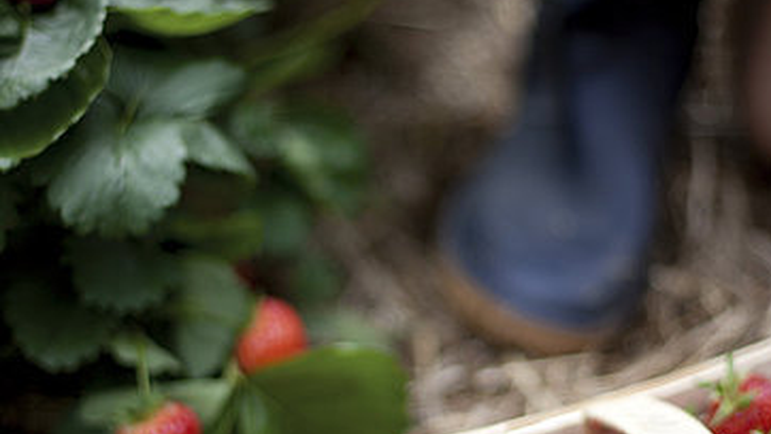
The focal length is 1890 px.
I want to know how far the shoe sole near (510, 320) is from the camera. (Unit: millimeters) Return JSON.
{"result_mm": 851}
